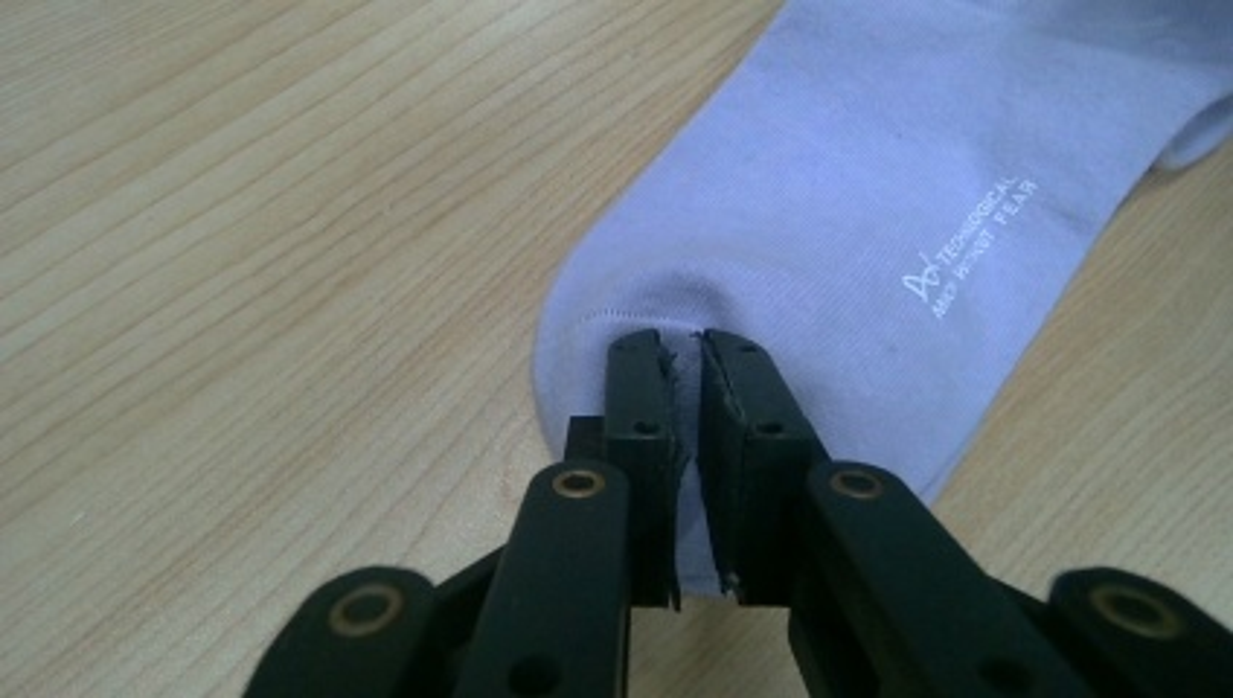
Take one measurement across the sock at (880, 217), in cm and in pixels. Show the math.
Actual span ≈ 8.2 cm
Endpoints: (723, 90), (1030, 338)
Span in pixels = √((1030 − 723)² + (338 − 90)²) = 395 px
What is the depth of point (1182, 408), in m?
0.123
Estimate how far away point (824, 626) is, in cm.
6.9
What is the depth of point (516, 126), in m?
0.145
